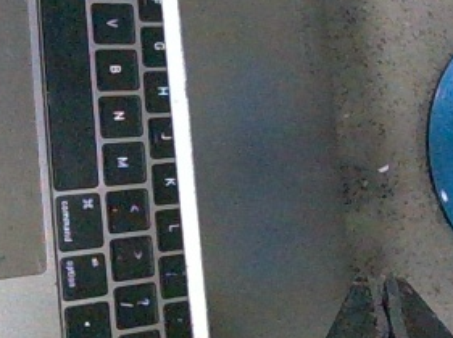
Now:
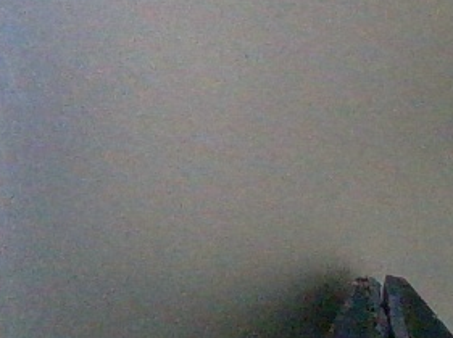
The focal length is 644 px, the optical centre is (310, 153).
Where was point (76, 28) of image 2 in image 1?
out of view
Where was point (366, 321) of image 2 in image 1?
on the gripper
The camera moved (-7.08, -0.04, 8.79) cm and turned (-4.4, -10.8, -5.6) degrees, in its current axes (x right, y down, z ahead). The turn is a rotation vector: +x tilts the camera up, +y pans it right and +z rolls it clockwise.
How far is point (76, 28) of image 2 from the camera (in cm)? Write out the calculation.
In image 1: out of view, so can't triangulate
Depth by eye ≈ 8.2 cm
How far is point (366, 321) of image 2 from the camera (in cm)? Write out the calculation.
In image 1: it moves with the camera, so can't triangulate
Depth by eye ≈ 8.3 cm
